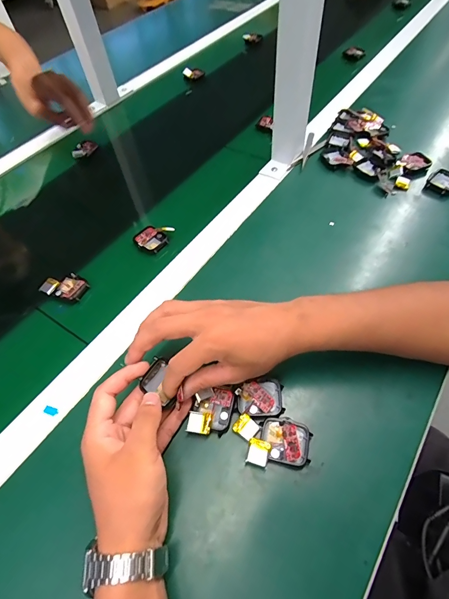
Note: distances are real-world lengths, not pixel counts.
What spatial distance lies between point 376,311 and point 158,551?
25.7 cm

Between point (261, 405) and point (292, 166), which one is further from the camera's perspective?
point (292, 166)

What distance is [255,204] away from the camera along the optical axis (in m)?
0.493

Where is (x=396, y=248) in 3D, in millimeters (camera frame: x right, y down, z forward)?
(225, -67, 428)

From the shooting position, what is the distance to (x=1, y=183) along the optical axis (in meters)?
0.903

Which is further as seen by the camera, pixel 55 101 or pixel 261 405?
pixel 55 101

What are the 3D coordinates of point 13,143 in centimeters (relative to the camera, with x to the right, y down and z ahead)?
(-58.3, -43.0, 90.5)

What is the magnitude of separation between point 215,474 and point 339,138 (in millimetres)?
528

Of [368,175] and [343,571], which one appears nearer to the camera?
[343,571]

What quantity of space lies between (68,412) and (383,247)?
420 mm

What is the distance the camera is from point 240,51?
2.680 feet

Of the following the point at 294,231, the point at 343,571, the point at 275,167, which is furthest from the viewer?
the point at 275,167

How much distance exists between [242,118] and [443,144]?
1.838 feet

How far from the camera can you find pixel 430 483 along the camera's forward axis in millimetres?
391

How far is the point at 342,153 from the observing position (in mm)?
525

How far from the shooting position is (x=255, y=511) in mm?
286

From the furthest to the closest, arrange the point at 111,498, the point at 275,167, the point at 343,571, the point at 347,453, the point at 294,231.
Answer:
the point at 275,167 > the point at 294,231 > the point at 347,453 > the point at 343,571 > the point at 111,498

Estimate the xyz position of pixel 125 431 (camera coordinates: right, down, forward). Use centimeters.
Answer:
(-8.5, 11.3, 28.4)

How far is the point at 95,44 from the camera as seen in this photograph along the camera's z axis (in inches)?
23.82

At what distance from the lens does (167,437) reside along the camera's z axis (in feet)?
1.002

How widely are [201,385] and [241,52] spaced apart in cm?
86.8

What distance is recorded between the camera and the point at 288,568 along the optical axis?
0.265 metres

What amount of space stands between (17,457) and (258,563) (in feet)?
0.780
